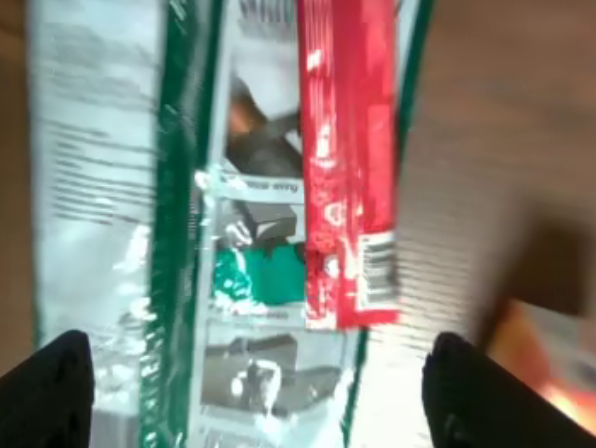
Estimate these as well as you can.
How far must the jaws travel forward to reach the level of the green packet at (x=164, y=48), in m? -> 0.106 metres along the approach axis.
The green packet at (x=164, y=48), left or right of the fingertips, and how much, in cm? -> 2.8 centimetres to the left, approximately.
